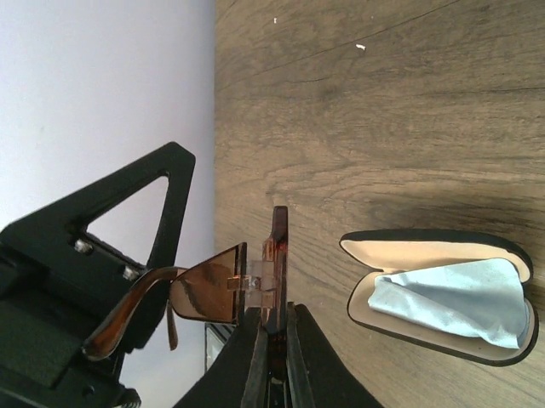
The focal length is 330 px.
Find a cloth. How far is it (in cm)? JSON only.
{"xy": [470, 299], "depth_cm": 26.2}
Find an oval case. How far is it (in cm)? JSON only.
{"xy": [390, 251], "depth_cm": 29.8}
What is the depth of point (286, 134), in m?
0.477
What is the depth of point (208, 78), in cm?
72.7
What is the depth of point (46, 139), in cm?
57.8
